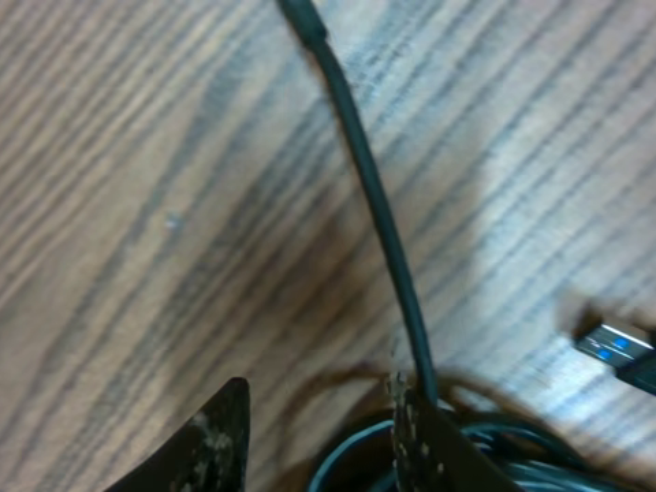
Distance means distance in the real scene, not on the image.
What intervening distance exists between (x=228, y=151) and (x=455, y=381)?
0.288 ft

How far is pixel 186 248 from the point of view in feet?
0.41

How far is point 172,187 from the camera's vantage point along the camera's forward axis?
12.2 centimetres

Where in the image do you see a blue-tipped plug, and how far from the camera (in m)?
(614, 340), 0.110 m

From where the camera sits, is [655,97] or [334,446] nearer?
[655,97]

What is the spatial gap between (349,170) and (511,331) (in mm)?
61

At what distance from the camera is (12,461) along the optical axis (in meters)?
0.14

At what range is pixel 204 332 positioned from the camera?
0.13m

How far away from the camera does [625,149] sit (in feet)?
0.35

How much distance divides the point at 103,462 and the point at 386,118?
13.4 centimetres

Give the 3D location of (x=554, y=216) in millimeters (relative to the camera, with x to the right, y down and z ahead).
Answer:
(58, -7, 112)

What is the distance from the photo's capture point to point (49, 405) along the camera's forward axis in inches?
5.37

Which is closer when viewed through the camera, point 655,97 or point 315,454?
point 655,97

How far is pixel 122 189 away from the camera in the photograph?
123 mm

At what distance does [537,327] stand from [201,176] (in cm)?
9.8

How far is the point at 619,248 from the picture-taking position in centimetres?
11.2

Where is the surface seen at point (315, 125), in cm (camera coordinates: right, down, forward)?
(-0.3, -3.1, 11.5)
